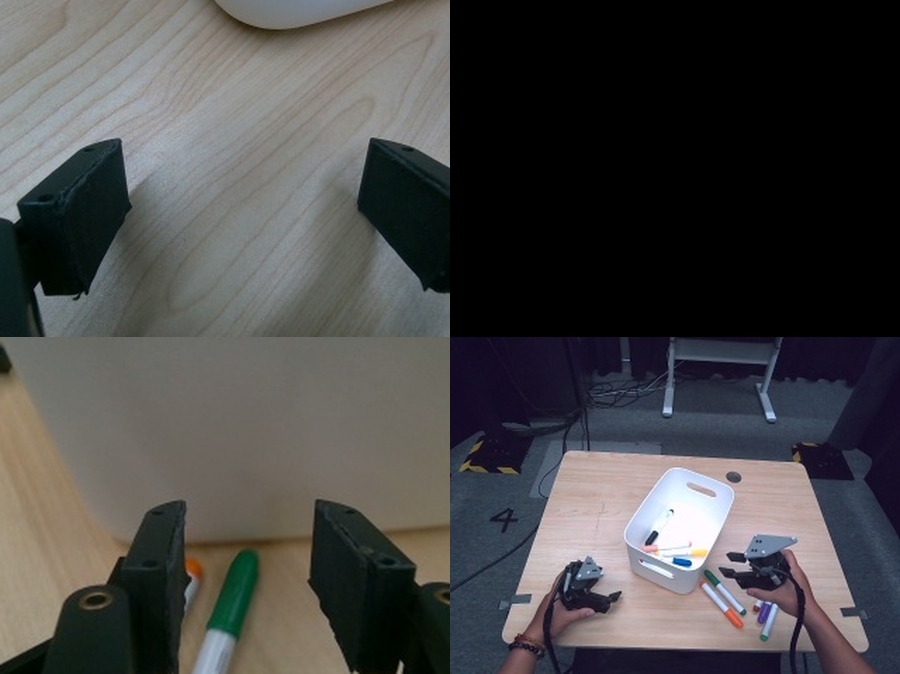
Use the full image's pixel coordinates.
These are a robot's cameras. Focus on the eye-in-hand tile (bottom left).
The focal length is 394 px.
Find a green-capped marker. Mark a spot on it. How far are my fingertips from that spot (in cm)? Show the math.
Where the fingertips would meet: pixel (247, 527), depth ≈ 11.2 cm
Green-capped marker: pixel (232, 604), depth ≈ 19.0 cm
Ahead = object depth - fingertip depth = 19.0 - 11.2 = 7.8 cm
Right of the fingertips ≈ -0.1 cm
Down from the fingertips ≈ 4.2 cm
Straight-line distance = √(ahead² + right² + down²) = √(7.8² + (-0.1)² + 4.2²) = 8.9 cm
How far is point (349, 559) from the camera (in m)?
0.080
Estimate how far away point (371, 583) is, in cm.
7.2
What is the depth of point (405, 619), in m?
0.073
